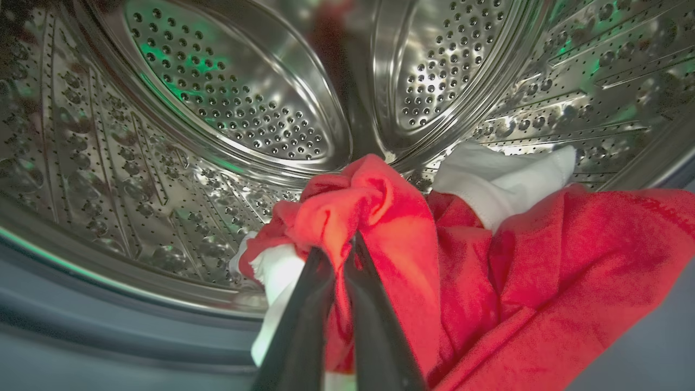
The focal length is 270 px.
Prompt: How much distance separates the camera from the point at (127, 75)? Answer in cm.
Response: About 30.7 cm.

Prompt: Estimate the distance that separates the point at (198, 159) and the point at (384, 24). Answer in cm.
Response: It comes to 29.0 cm.

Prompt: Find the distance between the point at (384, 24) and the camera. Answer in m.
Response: That's 0.308 m.

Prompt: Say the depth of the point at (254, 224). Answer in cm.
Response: I'd estimate 33.0 cm.

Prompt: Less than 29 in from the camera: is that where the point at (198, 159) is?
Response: Yes

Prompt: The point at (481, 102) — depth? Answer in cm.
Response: It's 35.9 cm away.

